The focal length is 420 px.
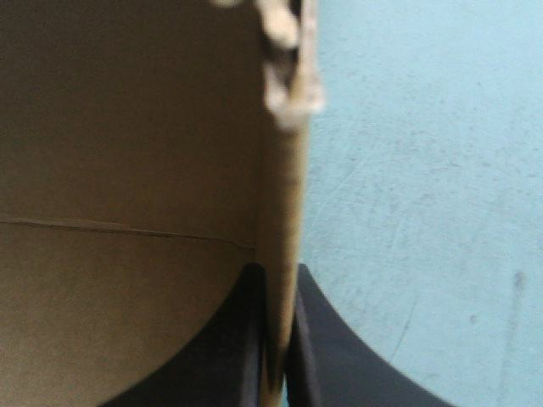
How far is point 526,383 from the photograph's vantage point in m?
0.216

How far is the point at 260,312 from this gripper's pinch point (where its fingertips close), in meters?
0.030

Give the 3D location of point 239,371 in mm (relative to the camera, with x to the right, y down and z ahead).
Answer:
(-5, 31, 68)

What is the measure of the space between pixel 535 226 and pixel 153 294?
8.92 inches

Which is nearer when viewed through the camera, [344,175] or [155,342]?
[155,342]

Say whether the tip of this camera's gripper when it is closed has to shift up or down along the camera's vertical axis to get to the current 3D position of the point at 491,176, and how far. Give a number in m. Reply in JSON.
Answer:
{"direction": "up", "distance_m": 0.037}

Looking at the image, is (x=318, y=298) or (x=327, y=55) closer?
(x=318, y=298)

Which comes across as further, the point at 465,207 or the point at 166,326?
the point at 465,207

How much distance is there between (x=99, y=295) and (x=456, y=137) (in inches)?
9.45

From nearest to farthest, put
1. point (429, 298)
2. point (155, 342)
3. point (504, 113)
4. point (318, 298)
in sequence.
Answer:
1. point (318, 298)
2. point (155, 342)
3. point (429, 298)
4. point (504, 113)

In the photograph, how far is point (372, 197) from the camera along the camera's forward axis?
263mm

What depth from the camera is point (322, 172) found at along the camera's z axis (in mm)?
270

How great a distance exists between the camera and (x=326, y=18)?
338 millimetres

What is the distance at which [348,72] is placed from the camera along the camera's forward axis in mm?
311

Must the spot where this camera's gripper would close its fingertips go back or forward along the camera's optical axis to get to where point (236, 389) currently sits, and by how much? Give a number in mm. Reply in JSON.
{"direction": "back", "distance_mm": 60}

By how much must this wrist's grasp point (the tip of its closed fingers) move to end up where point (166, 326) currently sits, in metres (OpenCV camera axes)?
(-0.050, 0.035, 0.075)

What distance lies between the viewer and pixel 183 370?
0.069 meters

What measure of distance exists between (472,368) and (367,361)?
7.14 inches

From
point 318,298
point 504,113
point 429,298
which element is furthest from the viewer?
point 504,113

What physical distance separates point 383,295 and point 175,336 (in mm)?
114

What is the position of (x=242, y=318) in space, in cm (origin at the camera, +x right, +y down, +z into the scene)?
(-0.6, 2.8, 8.8)

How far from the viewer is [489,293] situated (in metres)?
0.237

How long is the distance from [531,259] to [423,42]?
178 millimetres

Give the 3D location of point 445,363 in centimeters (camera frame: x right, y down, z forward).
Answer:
(9.1, 9.3, 21.9)

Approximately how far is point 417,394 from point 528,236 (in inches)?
9.20

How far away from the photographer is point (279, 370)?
9.9cm

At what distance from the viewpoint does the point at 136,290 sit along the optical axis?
20.4cm
